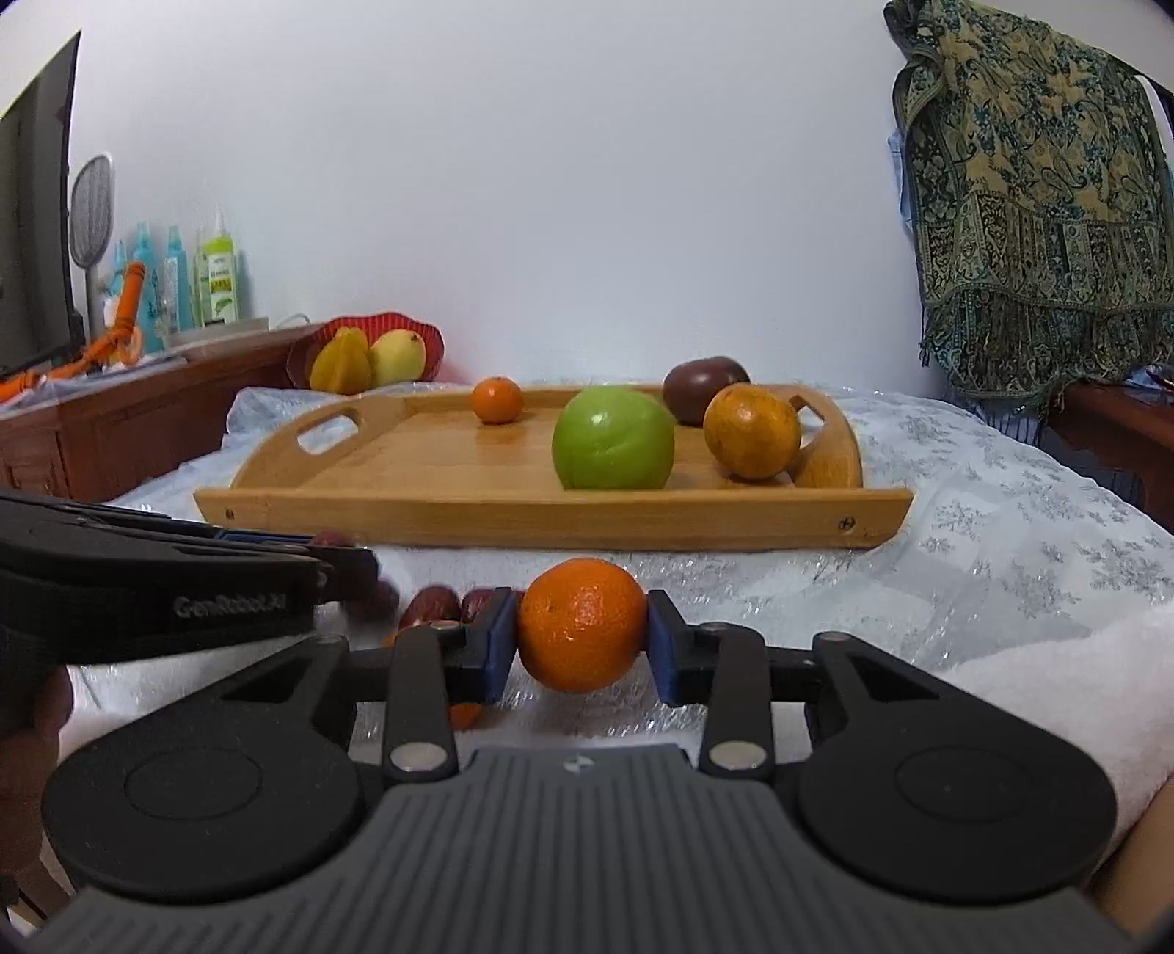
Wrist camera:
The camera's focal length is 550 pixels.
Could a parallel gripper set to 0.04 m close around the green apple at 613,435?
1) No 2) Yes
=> 1) No
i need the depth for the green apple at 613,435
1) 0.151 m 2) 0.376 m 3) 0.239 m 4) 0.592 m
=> 3) 0.239 m
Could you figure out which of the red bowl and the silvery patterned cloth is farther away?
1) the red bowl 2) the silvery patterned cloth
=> 1) the red bowl
